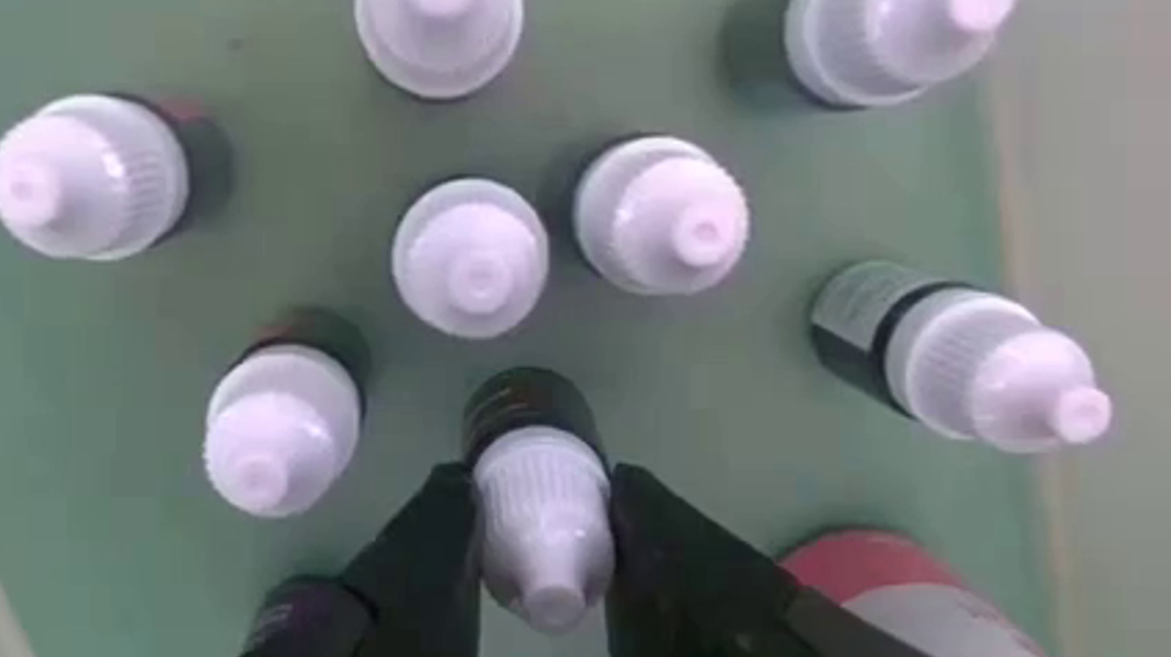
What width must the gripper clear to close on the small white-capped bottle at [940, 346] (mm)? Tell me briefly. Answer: Close to 17 millimetres.
